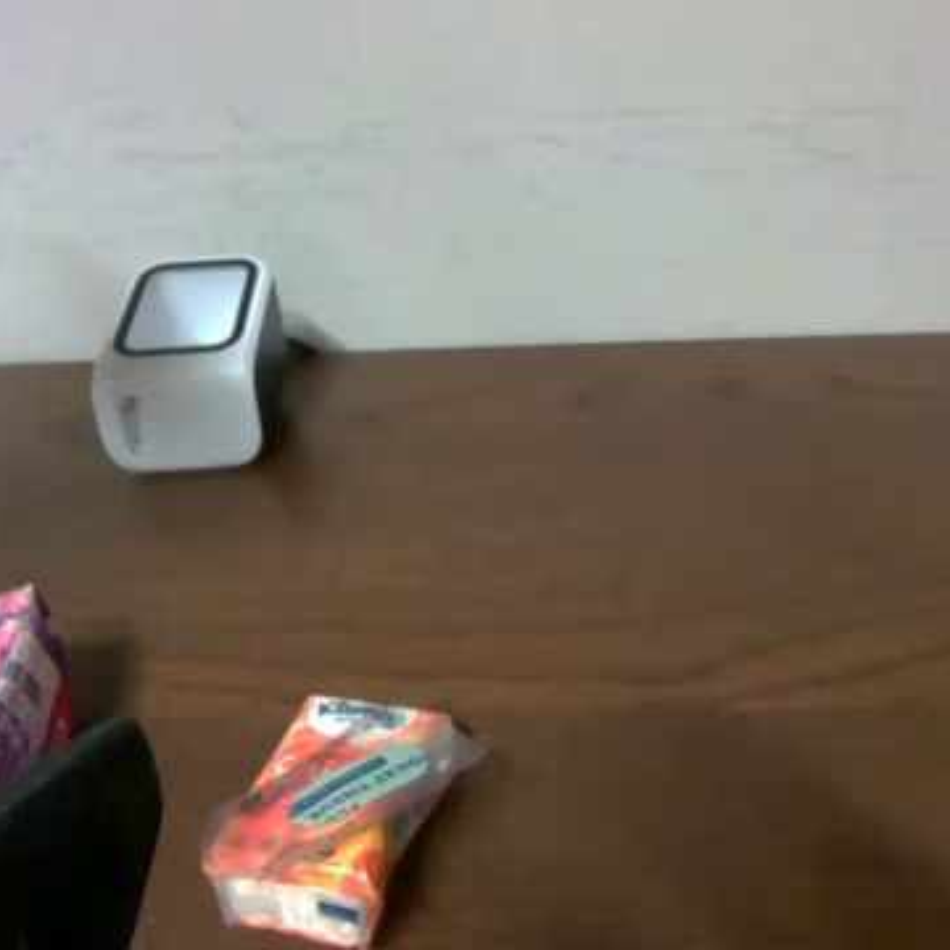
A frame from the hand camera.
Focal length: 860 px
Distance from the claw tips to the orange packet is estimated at 170 mm.
